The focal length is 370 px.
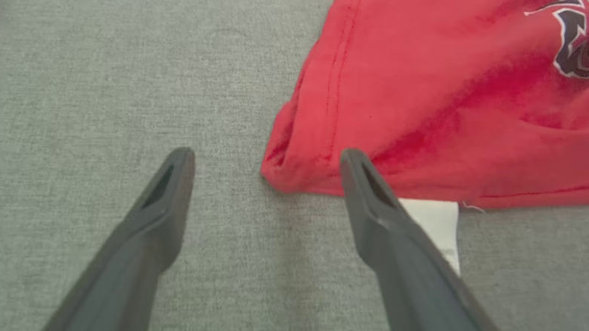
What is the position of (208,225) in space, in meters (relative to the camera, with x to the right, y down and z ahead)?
(-0.033, 0.023, 0.138)

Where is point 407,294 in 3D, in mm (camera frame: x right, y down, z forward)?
(21, 24, 72)

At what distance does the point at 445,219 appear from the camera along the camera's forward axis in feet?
0.513

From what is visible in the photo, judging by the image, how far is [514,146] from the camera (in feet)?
0.554

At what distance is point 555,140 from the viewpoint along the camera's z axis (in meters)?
0.172

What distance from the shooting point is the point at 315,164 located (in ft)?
0.468

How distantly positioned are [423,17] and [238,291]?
20.7 centimetres

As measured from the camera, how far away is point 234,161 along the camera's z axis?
15.5 cm

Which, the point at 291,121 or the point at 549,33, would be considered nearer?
the point at 291,121

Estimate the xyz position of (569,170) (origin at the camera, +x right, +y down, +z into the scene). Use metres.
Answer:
(0.126, 0.002, 0.175)

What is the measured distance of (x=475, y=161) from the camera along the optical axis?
0.532ft

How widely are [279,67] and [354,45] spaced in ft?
0.149

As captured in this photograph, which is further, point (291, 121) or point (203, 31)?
point (203, 31)

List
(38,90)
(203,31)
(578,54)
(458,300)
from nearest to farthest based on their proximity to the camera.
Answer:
(458,300) < (38,90) < (203,31) < (578,54)

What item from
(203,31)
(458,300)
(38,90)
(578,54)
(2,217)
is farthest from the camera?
(578,54)

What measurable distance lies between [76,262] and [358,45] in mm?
173

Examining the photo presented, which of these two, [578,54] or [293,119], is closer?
[293,119]

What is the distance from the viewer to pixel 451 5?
0.841 ft

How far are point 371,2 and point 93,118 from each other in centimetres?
18.0

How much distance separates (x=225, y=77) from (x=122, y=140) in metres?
0.062

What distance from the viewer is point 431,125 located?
0.170 metres

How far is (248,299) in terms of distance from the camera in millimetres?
127

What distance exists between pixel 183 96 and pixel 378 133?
0.302ft
